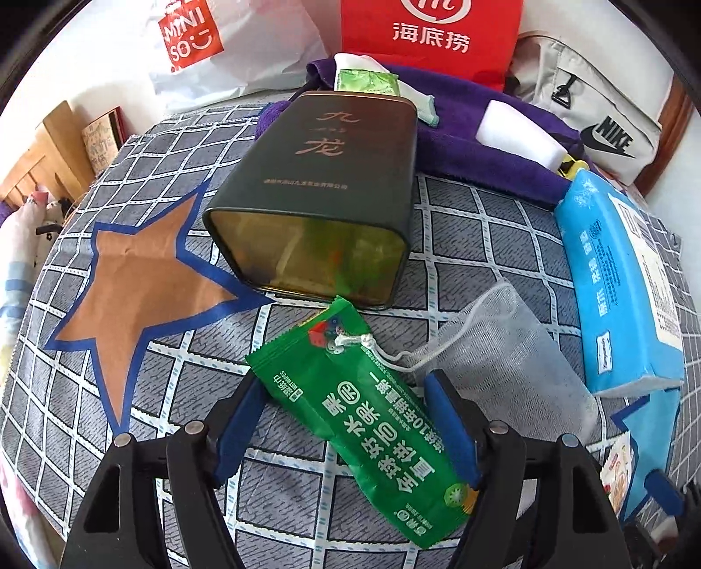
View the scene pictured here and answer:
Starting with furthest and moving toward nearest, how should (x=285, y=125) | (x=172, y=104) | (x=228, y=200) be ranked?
(x=172, y=104) → (x=285, y=125) → (x=228, y=200)

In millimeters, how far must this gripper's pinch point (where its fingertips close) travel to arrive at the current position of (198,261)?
110

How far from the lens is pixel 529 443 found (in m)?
0.064

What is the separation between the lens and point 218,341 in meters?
0.126

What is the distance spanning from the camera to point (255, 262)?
0.386 feet

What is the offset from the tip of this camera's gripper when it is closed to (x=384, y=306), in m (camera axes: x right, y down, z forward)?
(0.019, -0.034, 0.003)

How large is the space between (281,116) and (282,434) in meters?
0.162

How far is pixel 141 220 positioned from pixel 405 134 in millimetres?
201

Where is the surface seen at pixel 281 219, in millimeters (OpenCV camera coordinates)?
(-22, -29, 86)

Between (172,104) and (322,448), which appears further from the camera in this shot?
(172,104)

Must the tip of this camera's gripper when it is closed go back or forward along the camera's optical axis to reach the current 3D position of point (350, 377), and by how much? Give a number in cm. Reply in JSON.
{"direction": "back", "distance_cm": 1.8}

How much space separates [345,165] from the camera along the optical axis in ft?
0.302

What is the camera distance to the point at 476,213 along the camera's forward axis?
0.166 m

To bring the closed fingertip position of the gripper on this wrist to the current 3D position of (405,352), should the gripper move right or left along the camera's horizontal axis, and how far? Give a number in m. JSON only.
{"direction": "right", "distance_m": 0.028}

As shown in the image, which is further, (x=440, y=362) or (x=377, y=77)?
(x=377, y=77)

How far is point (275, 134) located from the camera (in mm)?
107

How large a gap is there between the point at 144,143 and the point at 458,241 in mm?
359

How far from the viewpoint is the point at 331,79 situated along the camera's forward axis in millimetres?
225

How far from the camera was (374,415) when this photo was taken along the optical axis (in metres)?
0.106

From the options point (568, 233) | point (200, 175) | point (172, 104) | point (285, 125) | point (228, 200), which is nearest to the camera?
point (228, 200)

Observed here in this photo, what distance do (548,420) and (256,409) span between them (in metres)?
0.149

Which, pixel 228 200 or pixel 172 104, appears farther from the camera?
pixel 172 104

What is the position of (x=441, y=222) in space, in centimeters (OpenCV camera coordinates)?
(6.2, -5.3, 16.2)

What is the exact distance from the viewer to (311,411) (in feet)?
0.345

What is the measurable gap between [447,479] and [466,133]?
28.7 centimetres

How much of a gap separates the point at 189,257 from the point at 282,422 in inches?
4.51

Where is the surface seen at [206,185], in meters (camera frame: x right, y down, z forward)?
(-0.111, -0.094, 0.178)
